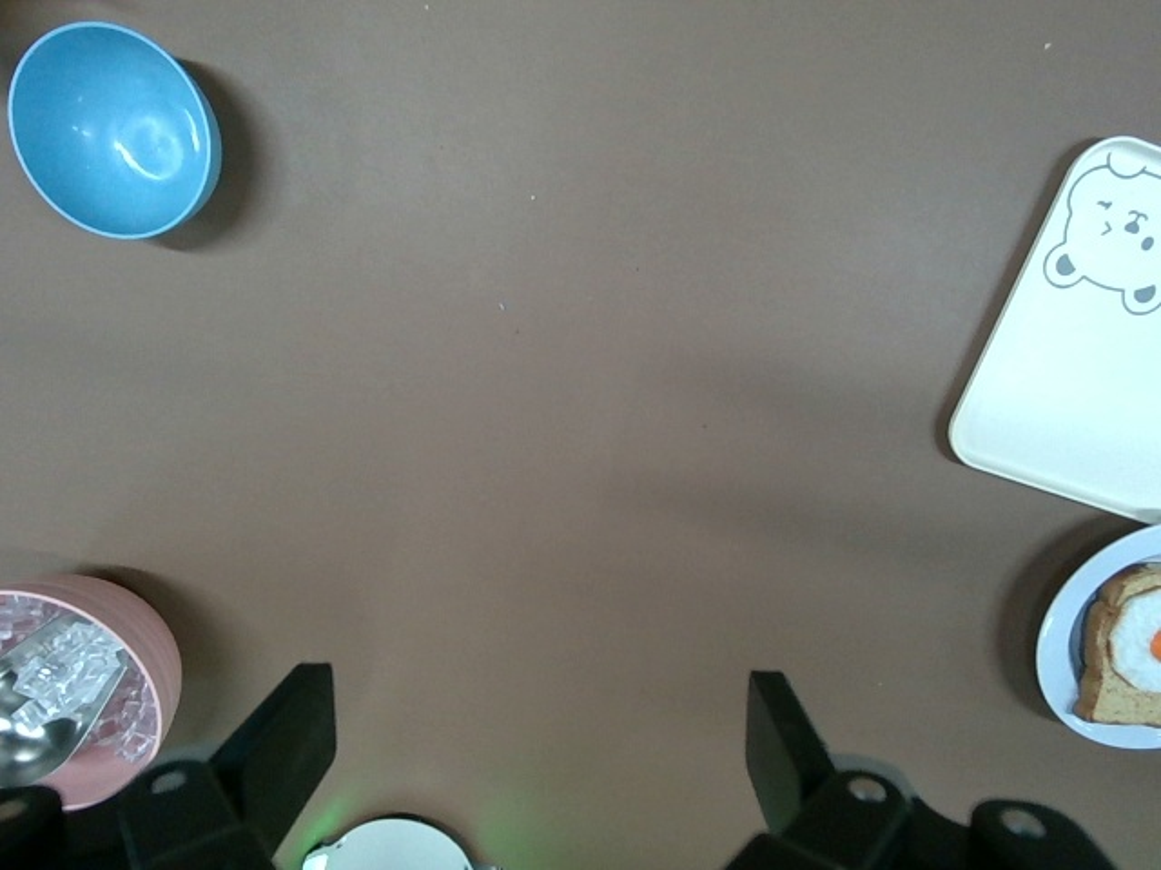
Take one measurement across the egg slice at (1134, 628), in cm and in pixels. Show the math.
True size ≈ 7.7 cm
Endpoints: (1134, 597), (1134, 686)
Apparent size = 686 - 597 = 89 px
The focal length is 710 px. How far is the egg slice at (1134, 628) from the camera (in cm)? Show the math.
Depth = focal length * true size / apparent size = 710 * 7.7 / 89 = 61.4 cm
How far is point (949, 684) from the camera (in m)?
0.646
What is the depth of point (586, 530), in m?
0.604
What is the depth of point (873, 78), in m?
0.513
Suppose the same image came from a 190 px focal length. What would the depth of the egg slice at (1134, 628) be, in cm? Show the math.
Depth = focal length * true size / apparent size = 190 * 7.7 / 89 = 16.4 cm
